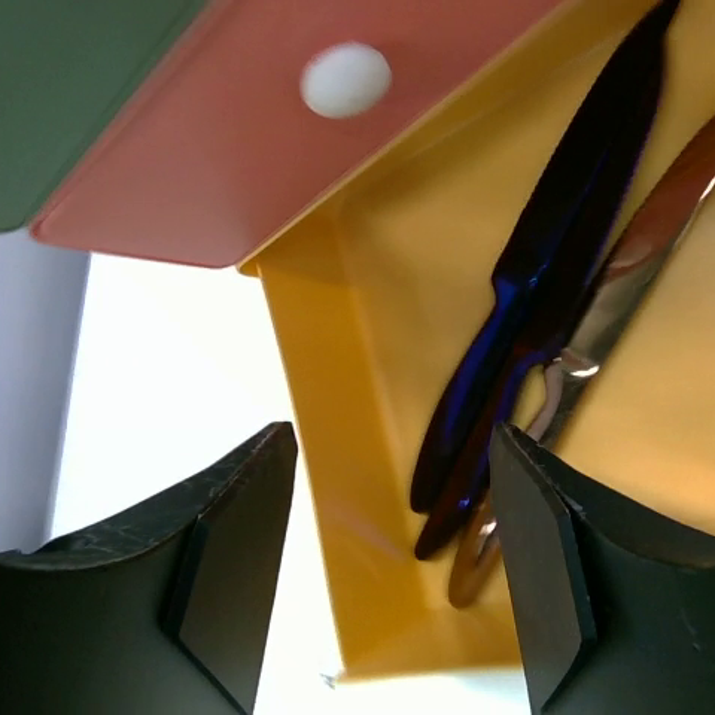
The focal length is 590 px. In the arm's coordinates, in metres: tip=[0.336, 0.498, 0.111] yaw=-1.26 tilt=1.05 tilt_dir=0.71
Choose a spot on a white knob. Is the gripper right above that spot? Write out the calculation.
White knob: pixel (346, 78)
Where the gripper would land: (533, 423)
Offset right in the picture ≈ 0.003 m
Offset up in the picture ≈ 0.084 m
Picture right, in the arm's axes = (cos(yaw), sin(yaw)) = (cos(-1.26), sin(-1.26)) = (0.306, -0.952)
Picture up, in the arm's axes = (-sin(yaw), cos(yaw)) = (0.952, 0.306)
Move = offset right × picture right + offset up × picture up = 0.003 × (0.306, -0.952) + 0.084 × (0.952, 0.306) = (0.081, 0.023) m
Target = tip + move = (0.336, 0.498) + (0.081, 0.023) = (0.417, 0.521) m
Distance to move = √(0.081² + 0.023²) = 0.084 m
Lined up (within 0.02 m)? 0.084 ≥ 0.02, so no
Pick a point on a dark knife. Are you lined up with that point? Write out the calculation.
Dark knife: pixel (571, 178)
Where the gripper would land: (533, 423)
Offset right in the picture ≈ 0.021 m
Offset up in the picture ≈ 0.090 m
Picture right, in the arm's axes = (cos(yaw), sin(yaw)) = (cos(-1.26), sin(-1.26)) = (0.306, -0.952)
Picture up, in the arm's axes = (-sin(yaw), cos(yaw)) = (0.952, 0.306)
Move = offset right × picture right + offset up × picture up = 0.021 × (0.306, -0.952) + 0.090 × (0.952, 0.306) = (0.092, 0.008) m
Target = tip + move = (0.336, 0.498) + (0.092, 0.008) = (0.428, 0.506) m
Distance to move = √(0.092² + 0.008²) = 0.092 m
Lined up (within 0.02 m)? 0.092 ≥ 0.02, so no
